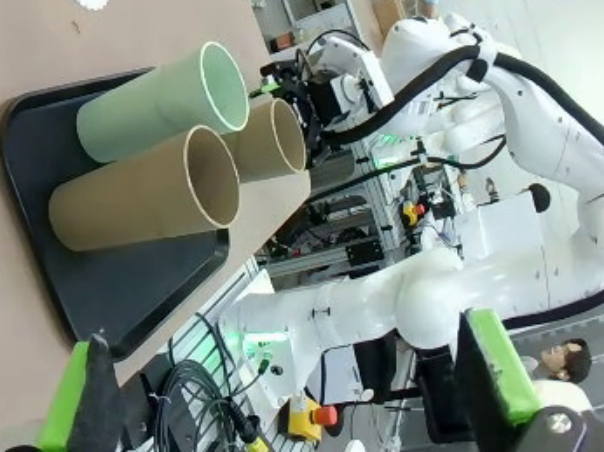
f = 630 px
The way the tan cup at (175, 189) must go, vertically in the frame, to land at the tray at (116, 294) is down.
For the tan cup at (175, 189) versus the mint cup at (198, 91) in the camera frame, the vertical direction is down.
